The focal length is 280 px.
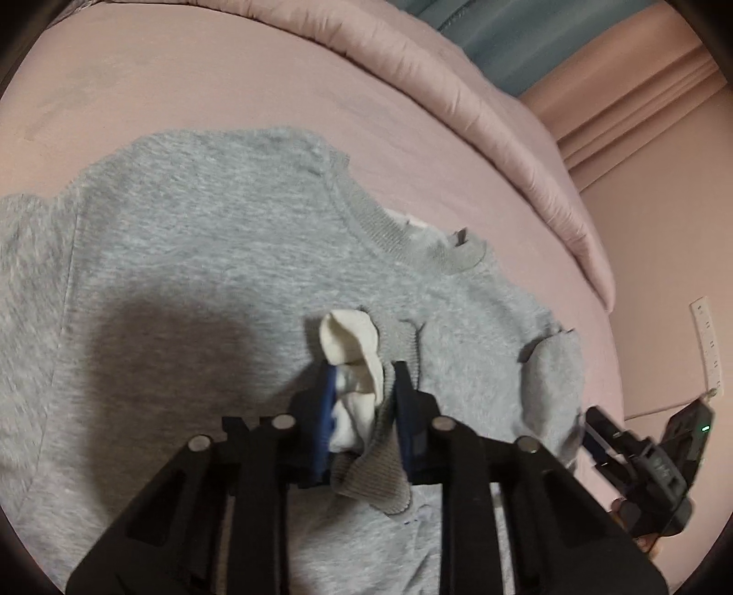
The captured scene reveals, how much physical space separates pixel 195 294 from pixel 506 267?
290 mm

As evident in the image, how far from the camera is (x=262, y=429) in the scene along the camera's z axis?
0.071m

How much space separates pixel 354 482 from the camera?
0.314 feet

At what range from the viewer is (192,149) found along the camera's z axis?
10.9cm

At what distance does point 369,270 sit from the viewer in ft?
0.500

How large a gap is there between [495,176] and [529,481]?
45.4 cm

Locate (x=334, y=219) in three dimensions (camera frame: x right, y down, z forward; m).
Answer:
(-0.018, -0.043, 0.148)

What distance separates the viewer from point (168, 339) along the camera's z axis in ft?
0.291

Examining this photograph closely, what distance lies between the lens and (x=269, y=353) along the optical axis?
11.1 centimetres

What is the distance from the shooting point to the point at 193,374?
0.294 ft

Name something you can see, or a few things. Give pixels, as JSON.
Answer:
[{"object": "pink pleated curtain", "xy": [642, 105]}]

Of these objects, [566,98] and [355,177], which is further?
[566,98]

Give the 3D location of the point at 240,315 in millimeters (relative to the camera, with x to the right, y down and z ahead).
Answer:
(-54, 6, 110)

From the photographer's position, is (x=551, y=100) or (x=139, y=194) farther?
(x=551, y=100)

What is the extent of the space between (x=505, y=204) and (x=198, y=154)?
0.394 meters

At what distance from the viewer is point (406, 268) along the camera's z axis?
16.6 cm

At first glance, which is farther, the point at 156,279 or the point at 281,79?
the point at 281,79

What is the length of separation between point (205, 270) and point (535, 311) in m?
0.272
